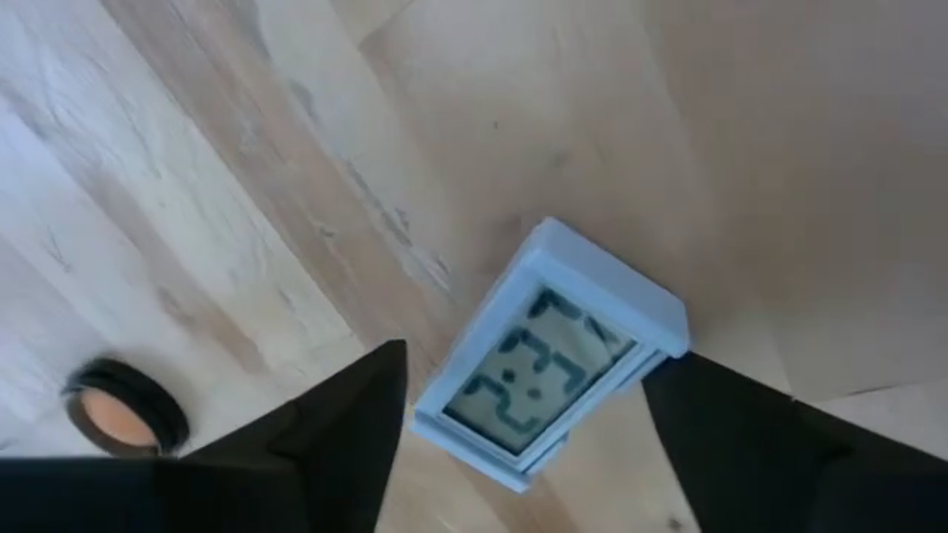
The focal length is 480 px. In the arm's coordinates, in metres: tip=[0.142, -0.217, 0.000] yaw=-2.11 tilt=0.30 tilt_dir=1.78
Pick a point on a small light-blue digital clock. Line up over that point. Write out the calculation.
Small light-blue digital clock: pixel (551, 353)
Spot straight below the gripper: (522, 355)
Offset right in the picture ≈ 0.007 m
Offset up in the picture ≈ 0.011 m
Picture right, in the arm's axes = (cos(yaw), sin(yaw)) = (cos(-2.11), sin(-2.11)) = (-0.513, -0.858)
Picture up, in the arm's axes = (-sin(yaw), cos(yaw)) = (0.858, -0.513)
Move = offset right · picture right + offset up · picture up = 0.007 · (-0.513, -0.858) + 0.011 · (0.858, -0.513) = (0.006, -0.012) m
Target = tip + move = (0.142, -0.217) + (0.006, -0.012) = (0.148, -0.229) m
Distance to move = √(0.006² + (-0.012)²) = 0.013 m
Lined up before moving (within 0.02 m)? 0.013 < 0.02, so yes
